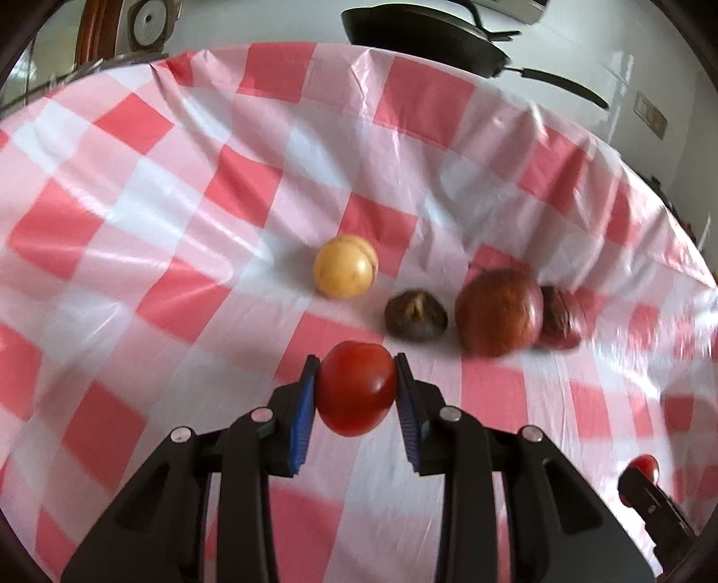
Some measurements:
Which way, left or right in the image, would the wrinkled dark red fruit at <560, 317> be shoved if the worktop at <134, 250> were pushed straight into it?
right
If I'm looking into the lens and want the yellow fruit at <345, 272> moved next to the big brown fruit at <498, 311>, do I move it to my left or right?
left
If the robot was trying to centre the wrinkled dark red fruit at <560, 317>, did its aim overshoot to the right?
no
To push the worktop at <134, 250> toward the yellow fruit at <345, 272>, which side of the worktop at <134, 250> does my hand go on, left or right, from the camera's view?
left
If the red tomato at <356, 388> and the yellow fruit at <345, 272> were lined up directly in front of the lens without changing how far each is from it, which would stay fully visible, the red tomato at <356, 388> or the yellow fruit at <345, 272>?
the red tomato
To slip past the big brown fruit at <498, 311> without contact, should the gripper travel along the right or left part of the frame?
left
